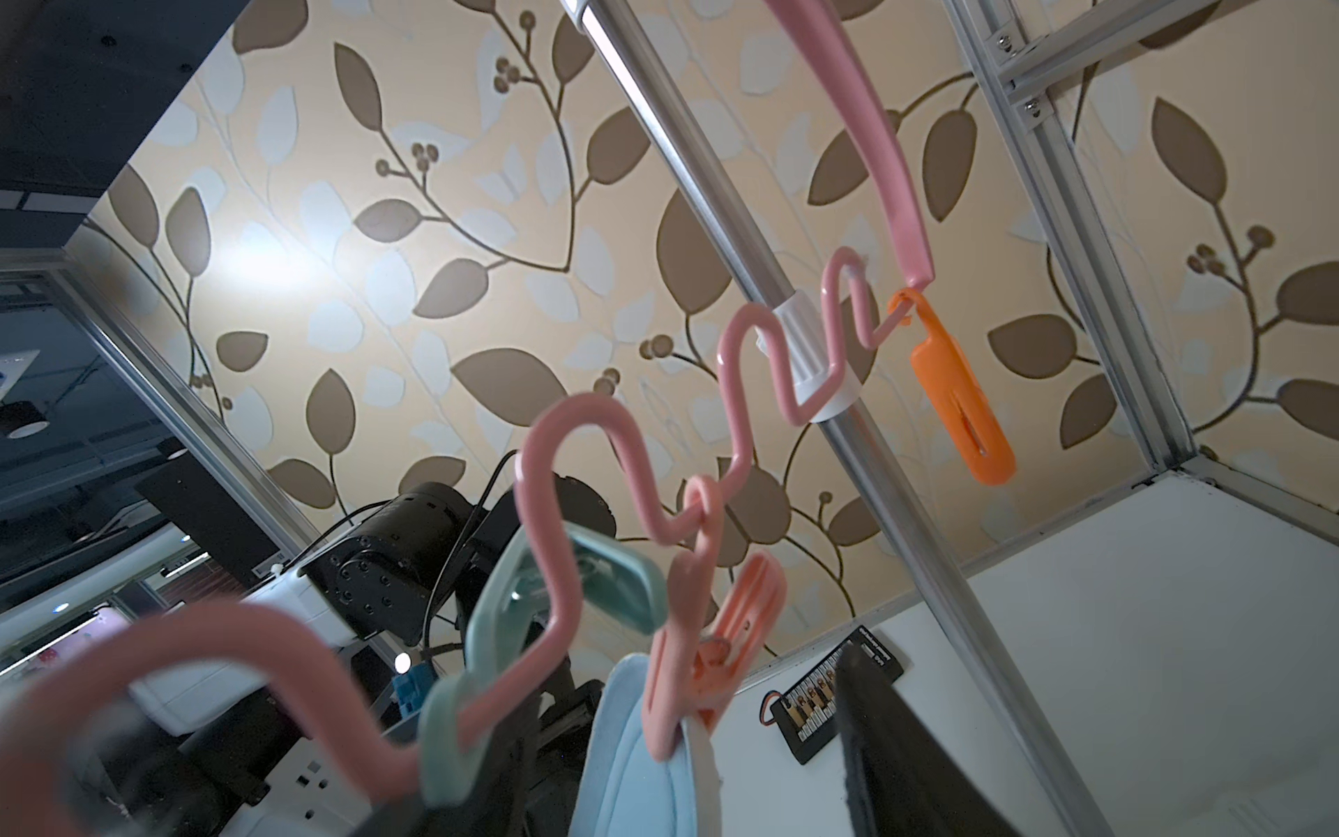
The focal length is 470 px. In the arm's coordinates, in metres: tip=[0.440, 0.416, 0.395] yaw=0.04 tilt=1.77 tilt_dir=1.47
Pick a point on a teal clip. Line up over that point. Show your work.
Teal clip: pixel (443, 762)
Where the gripper would land: (683, 677)
Error right in the image ≈ -0.020 m
Error up in the image ≈ -0.029 m
Image right, in the arm's axes = (cos(yaw), sin(yaw)) = (cos(0.04), sin(0.04)) = (0.999, 0.040)
Image up, in the arm's axes = (-sin(yaw), cos(yaw)) = (-0.040, 0.999)
Move = error right × image right + error up × image up = -0.020 × (0.999, 0.040) + (-0.029) × (-0.040, 0.999) = (-0.019, -0.030) m
New position = tip + move = (0.440, 0.416) + (-0.019, -0.030) = (0.421, 0.386) m
Length of the move = √((-0.019)² + (-0.030)²) = 0.036 m
Lined up to begin with (within 0.02 m)? 0.036 ≥ 0.02, so no
